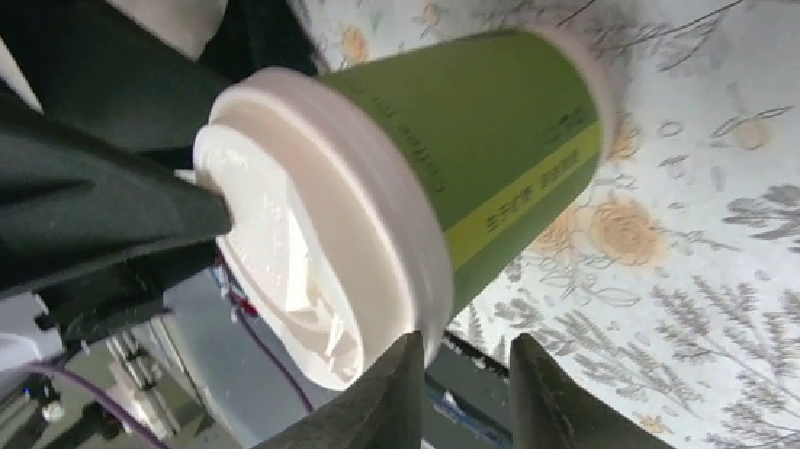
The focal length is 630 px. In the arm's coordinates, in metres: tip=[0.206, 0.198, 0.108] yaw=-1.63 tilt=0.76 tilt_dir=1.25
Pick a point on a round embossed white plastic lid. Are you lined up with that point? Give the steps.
Round embossed white plastic lid: pixel (333, 247)
Where the gripper would land, going straight down: (680, 171)
Gap right in the picture ≈ -0.024 m
Gap up in the picture ≈ 0.025 m, after correcting for the viewing angle (in raw pixels, the point is below the landing spot)
Picture right, in the arm's axes = (cos(yaw), sin(yaw)) = (cos(-1.63), sin(-1.63)) = (-0.059, -0.998)
Picture up, in the arm's axes = (-sin(yaw), cos(yaw)) = (0.998, -0.059)
Move = gap right · picture right + gap up · picture up = -0.024 · (-0.059, -0.998) + 0.025 · (0.998, -0.059) = (0.026, 0.022) m
New position = tip + move = (0.206, 0.198) + (0.026, 0.022) = (0.232, 0.220) m
Length of the move = √(0.026² + 0.022²) = 0.034 m
Lined up (within 0.02 m)? 0.034 ≥ 0.02, so no
